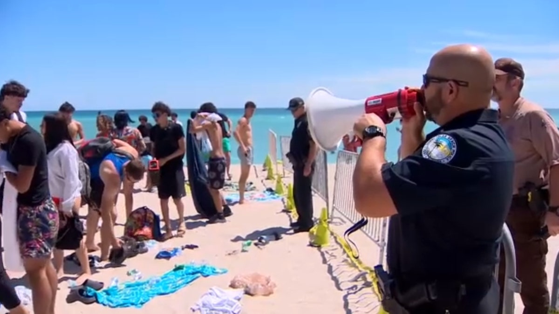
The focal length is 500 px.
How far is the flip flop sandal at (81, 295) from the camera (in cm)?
455.1
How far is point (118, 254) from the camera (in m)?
5.625
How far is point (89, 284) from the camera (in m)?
4.738
